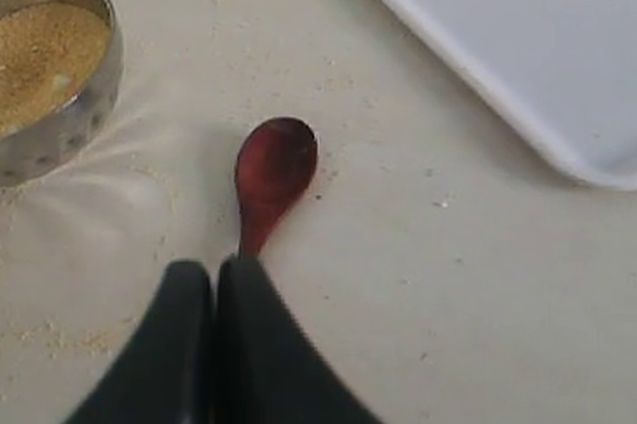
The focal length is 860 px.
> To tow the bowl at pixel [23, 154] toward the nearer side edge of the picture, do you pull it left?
yes
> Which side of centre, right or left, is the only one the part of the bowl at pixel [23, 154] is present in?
left
